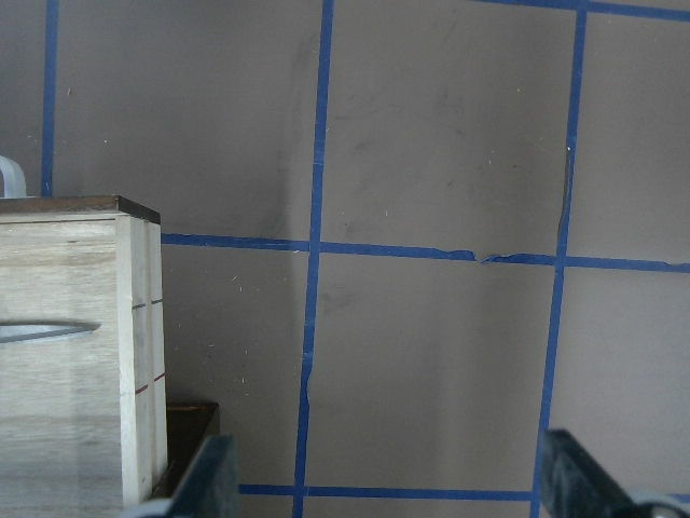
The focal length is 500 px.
In the photo, the white handle near (x=13, y=175) is found to the left of the gripper.
In the photo, the blade near (x=15, y=331) is found to the left of the gripper.
In the camera picture, the jaws need to travel toward the white handle near (x=13, y=175) by going up.
Depth-wise, along the approach, the white handle near (x=13, y=175) lies in front of the fingers by 6.5 inches.
